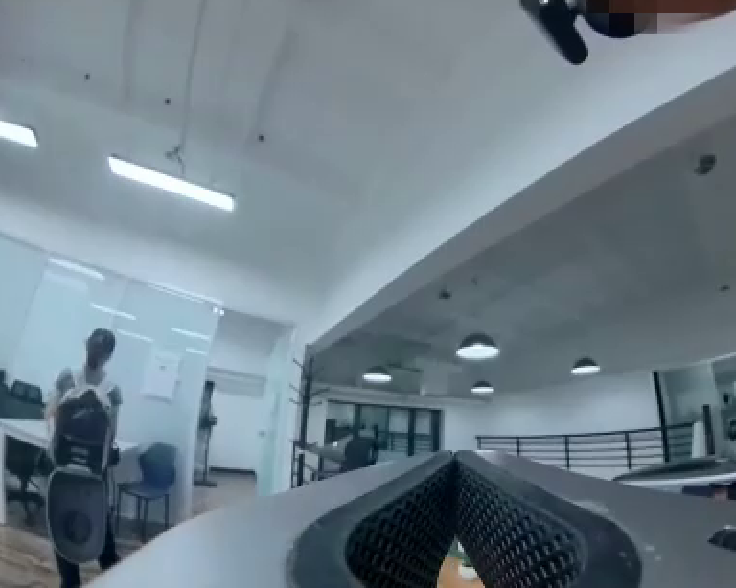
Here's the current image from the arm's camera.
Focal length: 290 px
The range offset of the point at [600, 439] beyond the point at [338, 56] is 2.43 metres.
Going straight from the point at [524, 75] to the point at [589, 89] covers 0.66 metres.
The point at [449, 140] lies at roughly 2.01 metres from the camera.
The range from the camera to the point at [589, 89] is 0.90 metres.
